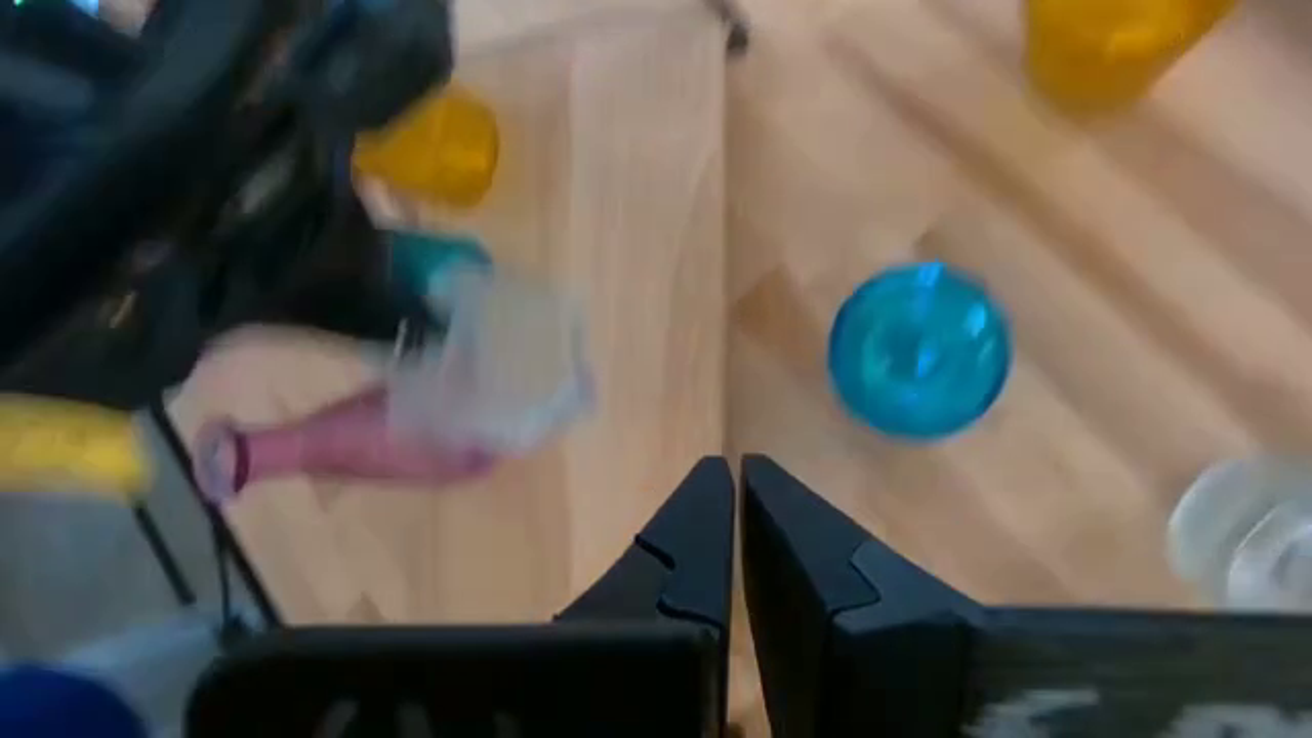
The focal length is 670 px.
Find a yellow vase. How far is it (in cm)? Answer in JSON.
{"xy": [431, 154], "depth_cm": 34.6}
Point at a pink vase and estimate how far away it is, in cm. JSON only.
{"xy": [343, 443], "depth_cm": 31.9}
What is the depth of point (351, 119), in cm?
15.2
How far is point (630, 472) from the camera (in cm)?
36.0
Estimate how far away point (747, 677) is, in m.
0.382
